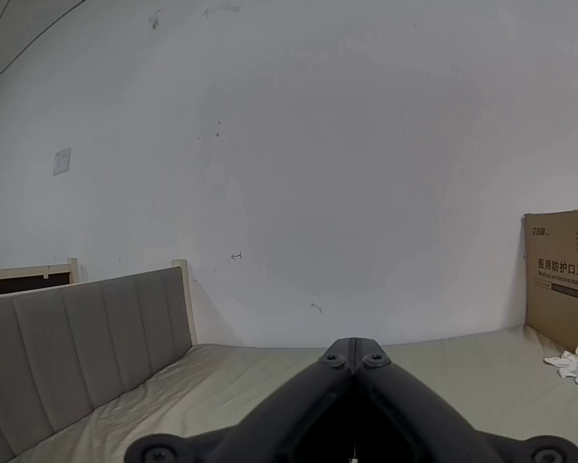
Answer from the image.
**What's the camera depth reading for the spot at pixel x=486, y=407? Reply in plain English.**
About 49.5 centimeters.

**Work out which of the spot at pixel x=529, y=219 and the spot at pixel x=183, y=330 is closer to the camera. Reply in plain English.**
the spot at pixel x=529, y=219

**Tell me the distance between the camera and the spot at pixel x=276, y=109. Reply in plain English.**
That's 118.7 centimeters.

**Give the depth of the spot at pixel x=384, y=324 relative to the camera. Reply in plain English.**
Its depth is about 107.4 centimeters.

